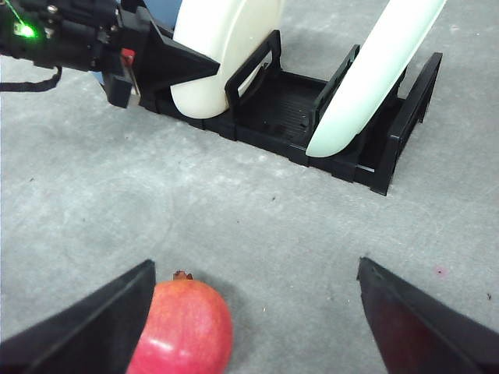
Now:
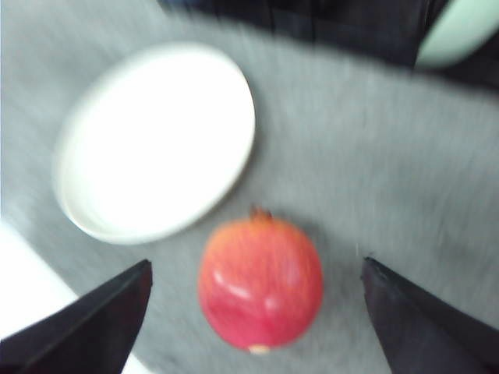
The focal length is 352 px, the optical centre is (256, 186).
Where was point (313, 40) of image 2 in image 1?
[237, 135]
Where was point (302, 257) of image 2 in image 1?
[215, 310]
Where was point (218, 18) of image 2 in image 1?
[160, 110]
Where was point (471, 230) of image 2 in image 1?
[352, 290]
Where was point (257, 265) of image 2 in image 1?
[175, 316]
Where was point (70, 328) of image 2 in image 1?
on the gripper
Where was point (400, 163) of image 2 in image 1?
[301, 235]
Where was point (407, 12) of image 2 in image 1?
[308, 120]
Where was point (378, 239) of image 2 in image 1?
[282, 299]
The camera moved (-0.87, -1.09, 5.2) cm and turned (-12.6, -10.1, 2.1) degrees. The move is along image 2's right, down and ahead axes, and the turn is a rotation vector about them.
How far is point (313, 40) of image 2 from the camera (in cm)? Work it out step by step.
In image 1: (237, 135)
Lens distortion: small
Corrected for the turn = (237, 135) rotated by (12.6, 10.1, -2.1) degrees = (297, 51)
Parallax in x = 297 - 313 = -16 px
Pixels from centre = 297 - 256 = 41 px
Depth = (focal length * move right - pixels from centre * move ahead) / parallax = (352 * (-0.87) - 41 * 5.2) / (-16) = (-306.24 - 213.2) / (-16) = -519.44 / (-16) = 32.5 cm
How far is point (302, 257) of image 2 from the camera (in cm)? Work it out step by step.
In image 1: (215, 310)
Lens distortion: small
Corrected for the turn = (215, 310) rotated by (12.6, 10.1, -2.1) degrees = (281, 228)
Parallax in y = 228 - 257 = -29 px
Pixels from centre = 228 - 186 = 42 px
Depth = (focal length * move down - pixels from centre * move ahead) / parallax = (352 * (-1.09) - 42 * 5.2) / (-29) = (-383.68 - 218.4) / (-29) = -602.08 / (-29) = 20.8 cm
